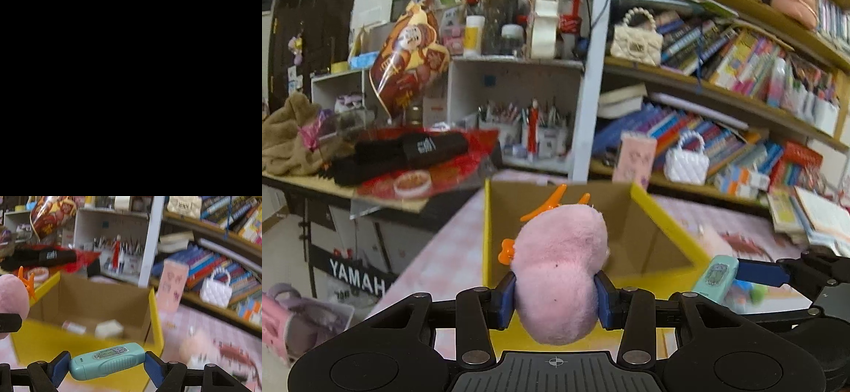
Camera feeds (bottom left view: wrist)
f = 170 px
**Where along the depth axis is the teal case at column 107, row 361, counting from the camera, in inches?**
5.0 inches

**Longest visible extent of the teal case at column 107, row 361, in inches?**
2.4 inches

